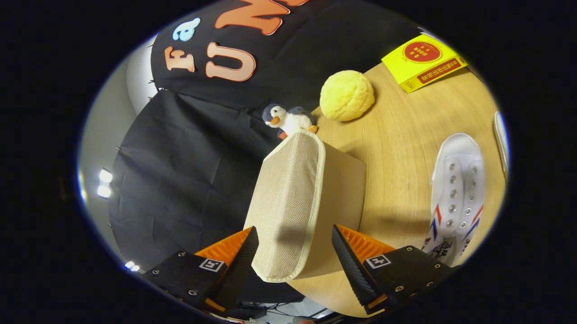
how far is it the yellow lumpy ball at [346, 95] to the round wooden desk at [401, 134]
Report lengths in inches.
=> Approximately 6.4 in.
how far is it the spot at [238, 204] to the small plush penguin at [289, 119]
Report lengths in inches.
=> Approximately 27.7 in.
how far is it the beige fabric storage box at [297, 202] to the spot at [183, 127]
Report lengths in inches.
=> Approximately 43.4 in.
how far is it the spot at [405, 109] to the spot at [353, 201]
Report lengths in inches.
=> Approximately 10.0 in.
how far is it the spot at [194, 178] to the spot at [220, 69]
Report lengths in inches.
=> Approximately 31.1 in.
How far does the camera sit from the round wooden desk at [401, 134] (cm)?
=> Approximately 22.9 cm.
